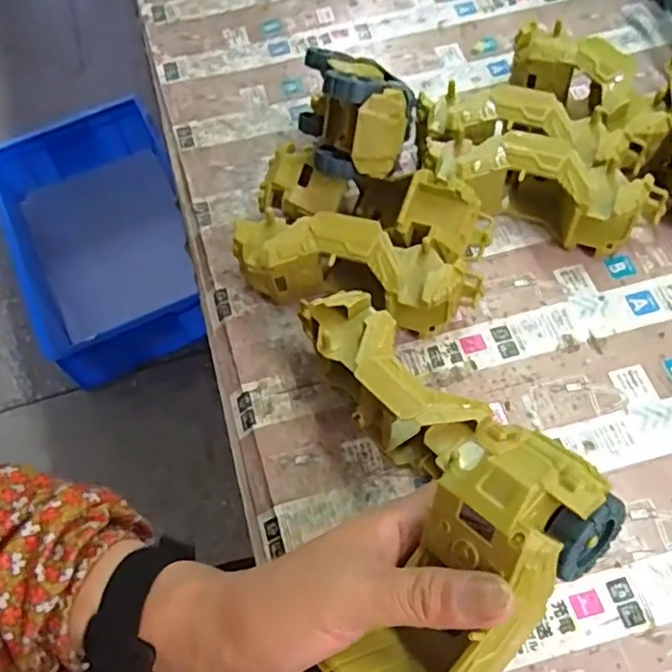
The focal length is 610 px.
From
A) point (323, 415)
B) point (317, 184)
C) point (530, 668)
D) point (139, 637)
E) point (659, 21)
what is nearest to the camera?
point (139, 637)

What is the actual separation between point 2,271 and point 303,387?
143.1cm

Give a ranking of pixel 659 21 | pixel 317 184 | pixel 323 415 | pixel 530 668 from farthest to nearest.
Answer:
pixel 659 21, pixel 317 184, pixel 323 415, pixel 530 668

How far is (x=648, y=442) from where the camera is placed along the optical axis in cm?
38.2

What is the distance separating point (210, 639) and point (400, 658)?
80 mm

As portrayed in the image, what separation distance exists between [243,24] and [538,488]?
63.1 centimetres

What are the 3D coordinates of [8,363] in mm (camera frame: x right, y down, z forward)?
(-730, 76, 1405)

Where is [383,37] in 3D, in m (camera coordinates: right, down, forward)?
(0.050, -0.285, 0.671)

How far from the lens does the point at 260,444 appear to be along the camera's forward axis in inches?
16.08

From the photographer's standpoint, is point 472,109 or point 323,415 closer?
point 323,415

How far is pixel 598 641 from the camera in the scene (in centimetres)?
31.1

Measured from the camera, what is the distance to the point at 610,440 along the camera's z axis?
384mm

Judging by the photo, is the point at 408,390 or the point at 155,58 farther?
the point at 155,58

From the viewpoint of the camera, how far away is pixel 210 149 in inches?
23.21

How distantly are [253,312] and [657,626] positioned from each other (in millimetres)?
341

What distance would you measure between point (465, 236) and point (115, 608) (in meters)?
0.333

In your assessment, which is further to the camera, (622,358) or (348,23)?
(348,23)

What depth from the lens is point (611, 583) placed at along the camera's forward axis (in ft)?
1.080

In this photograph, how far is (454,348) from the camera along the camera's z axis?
1.438ft

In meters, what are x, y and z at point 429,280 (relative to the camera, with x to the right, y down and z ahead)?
(0.061, -0.031, 0.407)

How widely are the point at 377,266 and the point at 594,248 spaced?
175 mm

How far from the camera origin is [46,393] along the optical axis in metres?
1.390

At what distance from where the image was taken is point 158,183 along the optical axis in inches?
62.88
